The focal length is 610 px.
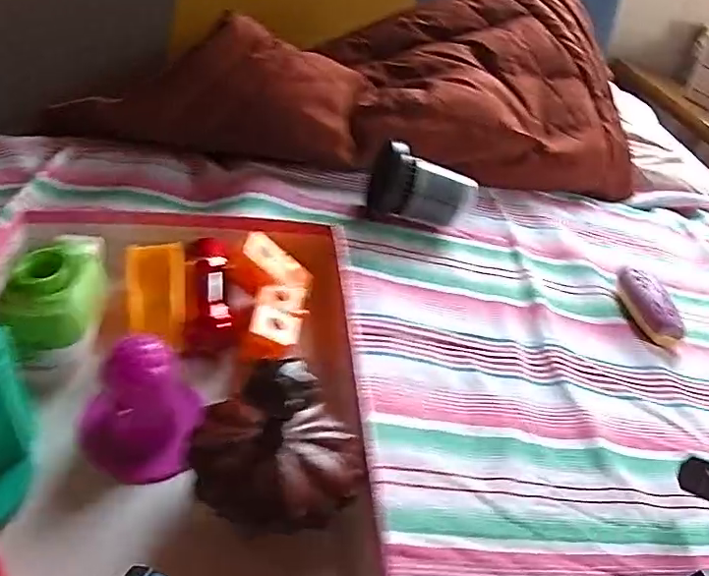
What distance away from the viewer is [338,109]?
1.505 feet

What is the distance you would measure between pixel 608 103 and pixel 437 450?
19.38 inches

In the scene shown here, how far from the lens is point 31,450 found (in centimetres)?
21.6

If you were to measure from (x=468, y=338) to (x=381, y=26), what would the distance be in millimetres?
512

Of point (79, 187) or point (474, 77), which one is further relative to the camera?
point (474, 77)

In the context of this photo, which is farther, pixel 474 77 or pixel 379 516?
pixel 474 77

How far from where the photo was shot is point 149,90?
0.421m

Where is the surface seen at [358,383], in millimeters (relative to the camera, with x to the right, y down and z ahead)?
(1, 39, 243)

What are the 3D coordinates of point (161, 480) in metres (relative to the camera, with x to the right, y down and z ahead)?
(-0.078, 0.073, 0.221)

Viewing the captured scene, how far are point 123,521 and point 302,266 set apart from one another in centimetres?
16.0

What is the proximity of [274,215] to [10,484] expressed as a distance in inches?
9.58

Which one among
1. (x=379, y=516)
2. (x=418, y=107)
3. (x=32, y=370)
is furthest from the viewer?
(x=418, y=107)

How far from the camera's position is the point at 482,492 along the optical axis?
249mm

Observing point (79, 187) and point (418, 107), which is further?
point (418, 107)

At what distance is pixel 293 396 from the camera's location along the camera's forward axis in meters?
0.183

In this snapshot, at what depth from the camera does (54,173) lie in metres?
0.401

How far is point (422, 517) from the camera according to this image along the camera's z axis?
231 millimetres

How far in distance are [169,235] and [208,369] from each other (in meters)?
0.092

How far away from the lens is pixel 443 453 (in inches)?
10.33

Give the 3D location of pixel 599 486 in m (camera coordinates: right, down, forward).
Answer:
(0.119, 0.094, 0.264)

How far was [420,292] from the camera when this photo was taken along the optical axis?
1.197ft

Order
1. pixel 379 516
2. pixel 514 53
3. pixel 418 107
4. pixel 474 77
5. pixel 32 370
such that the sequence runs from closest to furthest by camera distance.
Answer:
pixel 379 516
pixel 32 370
pixel 418 107
pixel 474 77
pixel 514 53

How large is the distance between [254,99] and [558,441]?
312 mm
